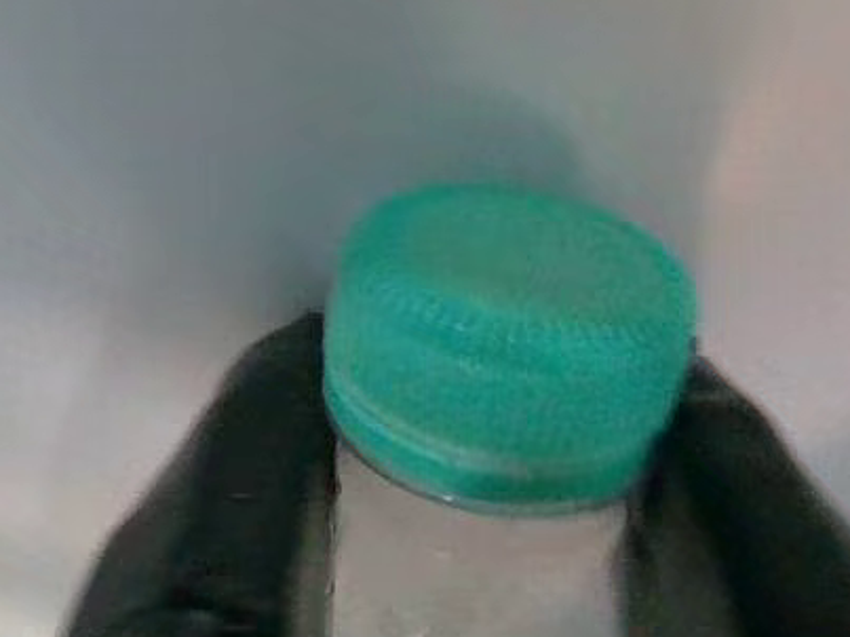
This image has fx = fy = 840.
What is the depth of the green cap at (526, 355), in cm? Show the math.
Actual size ≈ 3.2 cm
Opposite edges: (327, 307), (679, 392)
Size in pixels = √((679 - 327)² + (392 - 307)²) = 362 px
Distance from the camera = focal length · actual size / size in pixels = 840 · 3.2 / 362 = 7.4 cm
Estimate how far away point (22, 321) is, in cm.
9.2
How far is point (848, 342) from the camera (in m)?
0.087
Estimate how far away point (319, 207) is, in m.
0.081
